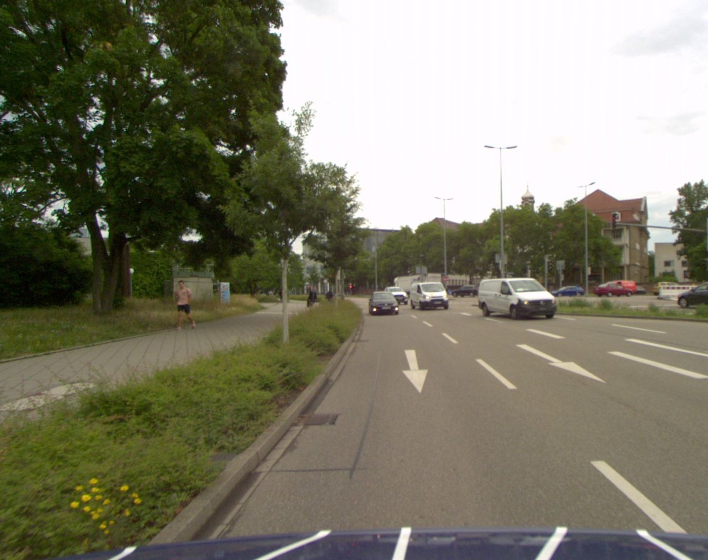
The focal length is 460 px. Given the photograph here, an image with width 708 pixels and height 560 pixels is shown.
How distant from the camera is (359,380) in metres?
8.60

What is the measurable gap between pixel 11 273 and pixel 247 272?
29.7 m

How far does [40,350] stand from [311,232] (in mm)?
7518

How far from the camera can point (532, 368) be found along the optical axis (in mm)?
8823

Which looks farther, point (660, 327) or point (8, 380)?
point (660, 327)

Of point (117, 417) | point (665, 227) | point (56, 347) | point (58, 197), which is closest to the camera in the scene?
point (117, 417)

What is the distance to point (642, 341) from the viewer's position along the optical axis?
11.7m

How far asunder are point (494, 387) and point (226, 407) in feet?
14.4

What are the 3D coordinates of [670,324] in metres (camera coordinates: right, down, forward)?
(11.44, 1.57, 15.21)

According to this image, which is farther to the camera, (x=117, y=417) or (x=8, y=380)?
(x=8, y=380)

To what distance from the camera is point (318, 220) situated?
848 cm

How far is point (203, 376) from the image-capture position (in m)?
6.19

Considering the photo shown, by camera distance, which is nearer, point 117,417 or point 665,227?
point 117,417

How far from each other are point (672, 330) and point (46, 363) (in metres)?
16.8

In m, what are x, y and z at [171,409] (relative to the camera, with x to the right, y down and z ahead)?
(-1.83, 1.34, 4.95)

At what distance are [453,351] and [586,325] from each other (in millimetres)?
7807

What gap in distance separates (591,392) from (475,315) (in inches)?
722

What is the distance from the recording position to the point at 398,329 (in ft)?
61.4

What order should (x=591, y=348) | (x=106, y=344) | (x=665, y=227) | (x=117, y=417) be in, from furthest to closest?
1. (x=665, y=227)
2. (x=106, y=344)
3. (x=591, y=348)
4. (x=117, y=417)

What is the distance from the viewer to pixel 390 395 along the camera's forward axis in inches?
285

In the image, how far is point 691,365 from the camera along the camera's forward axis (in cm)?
810

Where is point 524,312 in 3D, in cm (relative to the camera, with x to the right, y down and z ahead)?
(766, 140, 1945)

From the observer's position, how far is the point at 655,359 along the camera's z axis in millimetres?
9004
